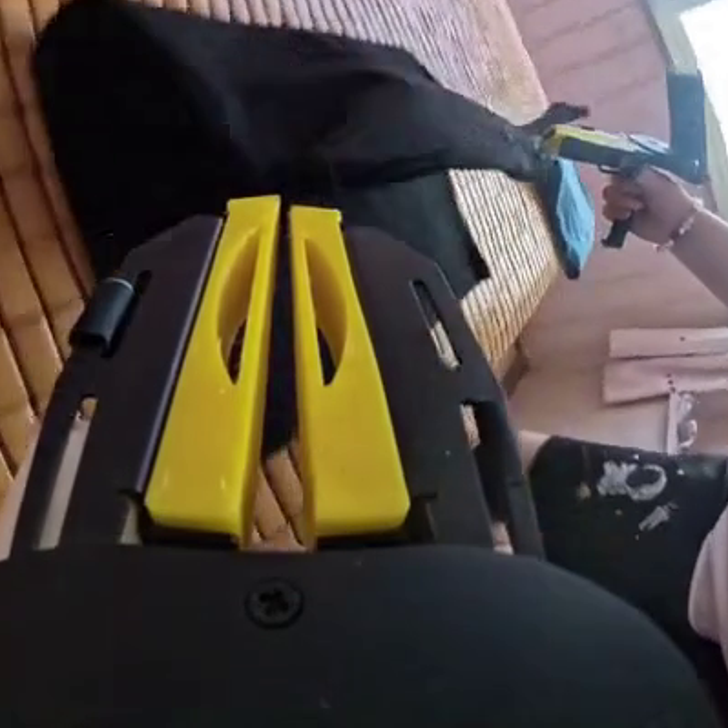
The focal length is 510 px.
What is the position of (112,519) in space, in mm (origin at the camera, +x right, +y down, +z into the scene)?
(-32, 22, 64)

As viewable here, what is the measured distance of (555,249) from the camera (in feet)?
2.938

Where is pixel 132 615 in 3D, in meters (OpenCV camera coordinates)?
(-0.024, 0.030, 0.052)

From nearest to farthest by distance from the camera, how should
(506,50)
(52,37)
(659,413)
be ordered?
(52,37) → (506,50) → (659,413)

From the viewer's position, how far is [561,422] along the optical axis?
5.865 ft

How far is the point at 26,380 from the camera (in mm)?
207

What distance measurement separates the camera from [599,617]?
5.7 cm

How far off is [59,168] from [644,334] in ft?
5.981

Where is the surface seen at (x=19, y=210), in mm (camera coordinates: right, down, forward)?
(-165, -64, 202)

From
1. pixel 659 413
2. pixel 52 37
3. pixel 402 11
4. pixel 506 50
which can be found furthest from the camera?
pixel 659 413

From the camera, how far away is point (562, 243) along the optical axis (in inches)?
35.03

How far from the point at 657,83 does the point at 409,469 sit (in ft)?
5.837

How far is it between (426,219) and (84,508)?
19.17 inches

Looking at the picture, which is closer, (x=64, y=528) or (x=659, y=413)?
(x=64, y=528)

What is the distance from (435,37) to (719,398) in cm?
148.7

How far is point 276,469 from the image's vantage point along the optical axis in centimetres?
33.1

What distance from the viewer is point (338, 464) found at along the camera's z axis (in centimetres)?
7.4

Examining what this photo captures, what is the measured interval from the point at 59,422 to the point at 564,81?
1.772m

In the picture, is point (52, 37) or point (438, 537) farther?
point (52, 37)

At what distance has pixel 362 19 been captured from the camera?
47.4 cm

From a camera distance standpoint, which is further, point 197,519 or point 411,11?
point 411,11

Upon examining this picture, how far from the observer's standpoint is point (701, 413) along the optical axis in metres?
1.542

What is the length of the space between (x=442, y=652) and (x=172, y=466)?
42 millimetres
